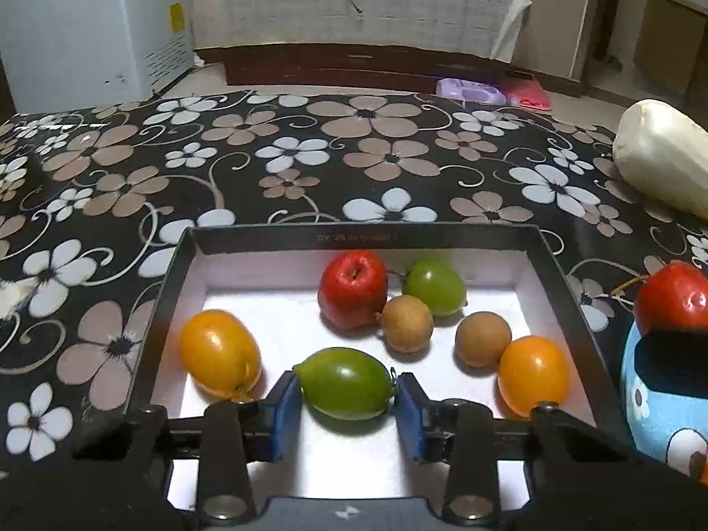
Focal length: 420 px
To keep the part of the blue cartoon plate @ (678, 430) in the shot while discarding one half, left or right, which half goes? -> left
To push the blue cartoon plate @ (678, 430) off the nearer of the photo's left and right edges, which side of it do I poke, left or right? -> left
Using the usual image convention with the origin at the top-left corner, which has a smaller row index: the green fruit @ (348, 384) or the red apple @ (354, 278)? -> the red apple
